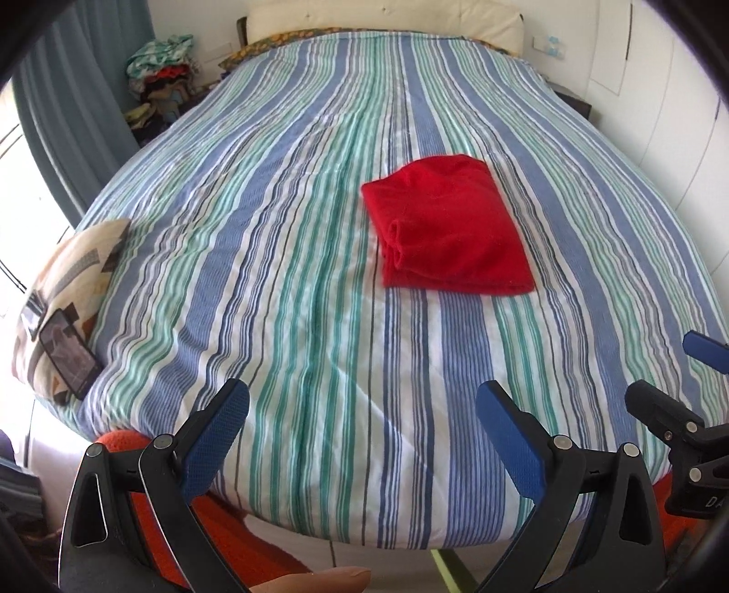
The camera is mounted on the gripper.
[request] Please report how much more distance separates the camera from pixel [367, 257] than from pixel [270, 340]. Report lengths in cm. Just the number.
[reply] 4.7
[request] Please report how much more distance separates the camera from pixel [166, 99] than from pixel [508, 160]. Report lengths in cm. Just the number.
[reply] 89.3
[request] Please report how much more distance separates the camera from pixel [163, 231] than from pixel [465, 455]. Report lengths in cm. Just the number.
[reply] 20.1
